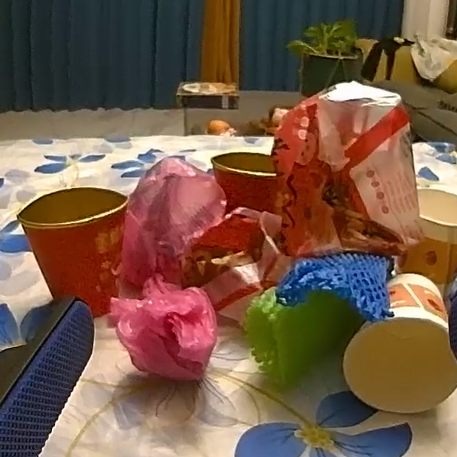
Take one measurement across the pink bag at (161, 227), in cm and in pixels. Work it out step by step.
Physical size ~ 10.5 cm
Opposite edges: (125, 281), (200, 169)
Size in the image = sqrt((200 - 125)**2 + (281 - 169)**2) = 135 px
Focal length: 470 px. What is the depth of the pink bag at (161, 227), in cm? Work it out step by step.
Distance = focal length * physical size / size in the image = 470 * 10.5 / 135 = 36.6 cm
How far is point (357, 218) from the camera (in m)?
0.329
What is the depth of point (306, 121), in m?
0.347
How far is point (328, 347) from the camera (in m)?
0.292
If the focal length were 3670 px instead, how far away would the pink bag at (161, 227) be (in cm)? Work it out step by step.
Distance = focal length * physical size / size in the image = 3670 * 10.5 / 135 = 285.4 cm
